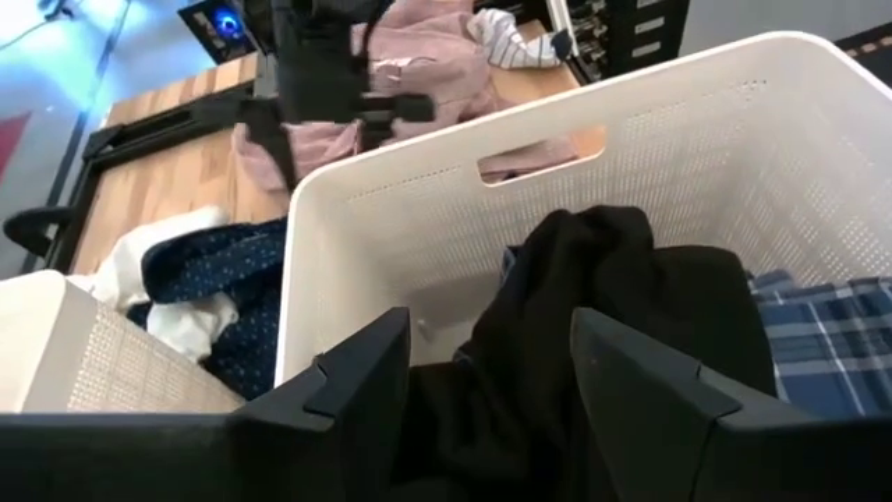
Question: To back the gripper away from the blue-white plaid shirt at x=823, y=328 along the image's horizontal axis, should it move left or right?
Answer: left

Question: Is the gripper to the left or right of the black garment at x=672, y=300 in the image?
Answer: left

